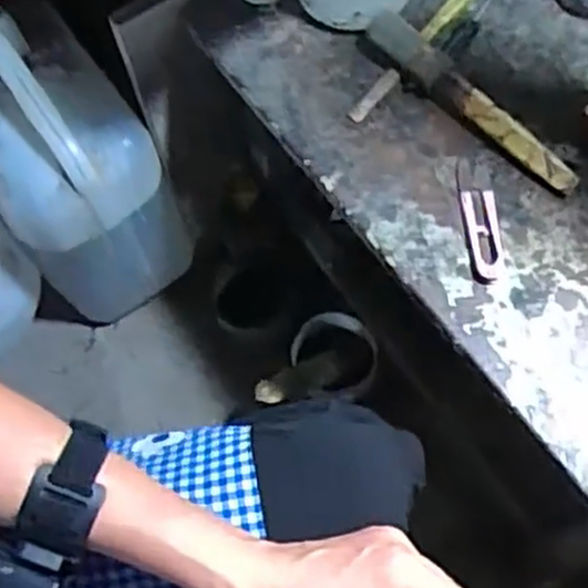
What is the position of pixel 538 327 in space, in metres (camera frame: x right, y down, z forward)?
(0.160, 0.022, 0.564)

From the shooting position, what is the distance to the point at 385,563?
39.6 centimetres

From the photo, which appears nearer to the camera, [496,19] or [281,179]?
[496,19]

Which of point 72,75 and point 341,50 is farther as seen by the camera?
point 72,75

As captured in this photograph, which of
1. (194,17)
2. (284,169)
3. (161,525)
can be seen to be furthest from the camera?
(284,169)

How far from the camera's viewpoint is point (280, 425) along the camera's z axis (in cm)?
52.2

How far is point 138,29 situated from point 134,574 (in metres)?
0.41

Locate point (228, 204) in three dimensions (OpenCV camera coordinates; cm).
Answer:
(-6.8, -9.4, 88.6)

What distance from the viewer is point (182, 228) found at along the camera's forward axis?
898 mm

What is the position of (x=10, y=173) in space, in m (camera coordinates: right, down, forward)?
(-0.250, -0.106, 0.739)

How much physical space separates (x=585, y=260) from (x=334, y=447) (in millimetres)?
216

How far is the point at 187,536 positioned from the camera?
1.351 ft

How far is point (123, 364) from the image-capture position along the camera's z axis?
93.7 cm

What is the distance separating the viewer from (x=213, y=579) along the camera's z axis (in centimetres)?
40.5

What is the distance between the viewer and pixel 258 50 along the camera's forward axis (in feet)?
2.12

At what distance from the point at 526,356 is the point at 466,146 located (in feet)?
0.52

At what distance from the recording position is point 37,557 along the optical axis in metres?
0.42

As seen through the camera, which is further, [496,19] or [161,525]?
[496,19]

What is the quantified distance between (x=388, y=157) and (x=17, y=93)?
1.099 feet

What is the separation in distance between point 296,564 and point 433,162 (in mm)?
312

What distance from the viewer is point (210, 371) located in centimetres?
91.3

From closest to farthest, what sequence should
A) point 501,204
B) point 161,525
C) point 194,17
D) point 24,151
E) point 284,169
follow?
point 161,525, point 501,204, point 194,17, point 24,151, point 284,169

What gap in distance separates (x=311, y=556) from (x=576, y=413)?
0.21m
